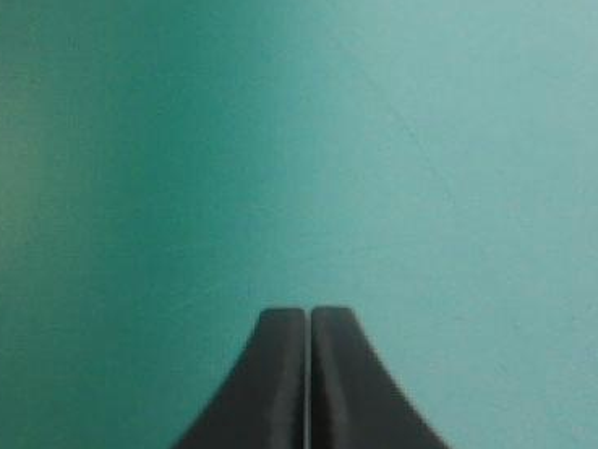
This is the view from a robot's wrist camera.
Is the point at (444, 138) located more distant from the camera compared to the point at (75, 331)? Return a boolean.
true
Tell me how far into the scene the point at (10, 372) sits, measured from the camera. No need to be exact.
I'd say 0.41 meters.
Measure how much further back the point at (451, 172) is relative to the point at (59, 436). No need to be exact.
Roughly 0.08 meters farther from the camera.
From where this photo was taken, how far away is the point at (418, 341)? No need to be exact.
0.43 meters.
